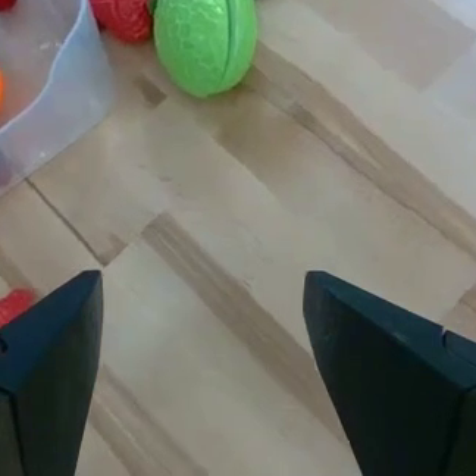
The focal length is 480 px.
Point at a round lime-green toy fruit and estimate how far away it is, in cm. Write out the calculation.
Pixel: (204, 11)
Endpoints: (154, 22), (256, 22)
Apparent size = 256 - 154 = 102 px
Physical size: about 4.8 cm
Distance = focal length * physical size / apparent size = 480 * 4.8 / 102 = 22.6 cm
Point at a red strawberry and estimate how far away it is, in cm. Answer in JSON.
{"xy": [119, 0], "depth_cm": 24.7}
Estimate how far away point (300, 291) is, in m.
0.228
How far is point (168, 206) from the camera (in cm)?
24.6
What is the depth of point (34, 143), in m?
0.239
